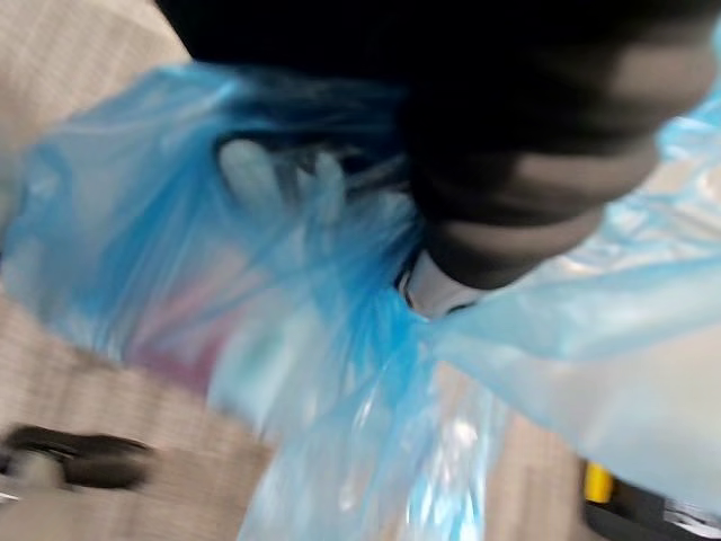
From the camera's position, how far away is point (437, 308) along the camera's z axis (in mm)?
98

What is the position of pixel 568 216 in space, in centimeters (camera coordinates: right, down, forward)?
(3.1, -1.0, 5.3)

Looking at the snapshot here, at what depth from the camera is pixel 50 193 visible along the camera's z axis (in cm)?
11.8

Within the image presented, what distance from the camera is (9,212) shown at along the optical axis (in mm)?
125

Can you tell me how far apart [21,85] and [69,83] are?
0.05 metres

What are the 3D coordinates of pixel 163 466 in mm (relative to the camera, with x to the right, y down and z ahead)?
(-297, 268, 491)

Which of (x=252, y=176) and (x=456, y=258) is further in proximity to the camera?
(x=252, y=176)

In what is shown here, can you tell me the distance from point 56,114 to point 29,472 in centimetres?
46.2

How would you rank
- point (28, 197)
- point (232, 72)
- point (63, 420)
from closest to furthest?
point (232, 72)
point (28, 197)
point (63, 420)

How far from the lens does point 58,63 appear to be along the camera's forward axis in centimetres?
46.2

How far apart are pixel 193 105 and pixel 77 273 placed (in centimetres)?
8.1

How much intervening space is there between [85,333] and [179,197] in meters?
0.07

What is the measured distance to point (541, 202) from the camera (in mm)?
50

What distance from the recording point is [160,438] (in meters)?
0.49

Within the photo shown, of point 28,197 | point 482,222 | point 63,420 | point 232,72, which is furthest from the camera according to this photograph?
point 63,420

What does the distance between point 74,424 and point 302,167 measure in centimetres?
54.9

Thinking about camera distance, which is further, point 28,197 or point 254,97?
point 28,197

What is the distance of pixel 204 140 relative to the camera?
9.9 cm

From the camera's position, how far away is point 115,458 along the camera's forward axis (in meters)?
0.46

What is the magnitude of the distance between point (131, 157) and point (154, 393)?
1.618ft

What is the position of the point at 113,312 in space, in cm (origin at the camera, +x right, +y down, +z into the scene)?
(-9.5, 1.2, 12.6)

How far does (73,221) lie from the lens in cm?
12.0
